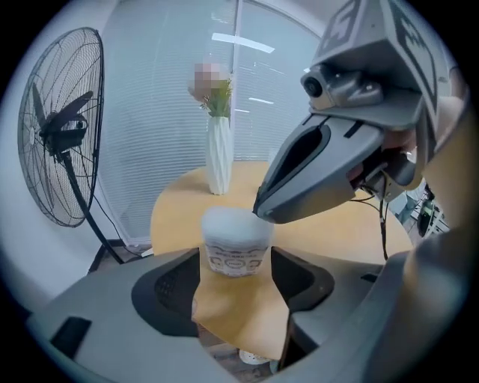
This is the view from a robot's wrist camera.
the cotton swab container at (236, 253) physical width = 6.7 cm
